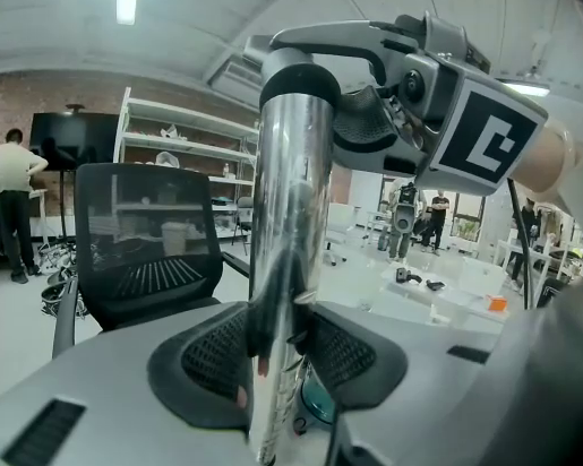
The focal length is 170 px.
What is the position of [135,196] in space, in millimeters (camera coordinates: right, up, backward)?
(-521, 116, -437)

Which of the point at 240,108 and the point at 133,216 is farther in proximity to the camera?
the point at 240,108

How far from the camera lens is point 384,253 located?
355.9cm

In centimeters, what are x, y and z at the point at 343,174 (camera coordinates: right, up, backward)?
(201.3, 219.8, -626.0)

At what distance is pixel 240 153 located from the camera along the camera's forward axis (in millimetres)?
2528

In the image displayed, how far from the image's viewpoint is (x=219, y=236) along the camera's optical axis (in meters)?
2.705

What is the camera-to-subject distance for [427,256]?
3801 millimetres

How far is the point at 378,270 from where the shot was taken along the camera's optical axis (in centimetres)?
259.7

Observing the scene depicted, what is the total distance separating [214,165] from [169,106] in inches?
53.28

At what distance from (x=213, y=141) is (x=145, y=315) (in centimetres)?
311.1

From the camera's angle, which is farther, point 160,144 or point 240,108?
point 240,108

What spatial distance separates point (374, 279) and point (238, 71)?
12.177 ft

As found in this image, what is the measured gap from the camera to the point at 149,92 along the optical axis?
1676mm

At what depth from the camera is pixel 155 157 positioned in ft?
6.826

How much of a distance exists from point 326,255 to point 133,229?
2.760 metres

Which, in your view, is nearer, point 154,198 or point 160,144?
point 154,198

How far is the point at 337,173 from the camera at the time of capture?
19.558ft

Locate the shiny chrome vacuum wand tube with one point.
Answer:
(286,215)
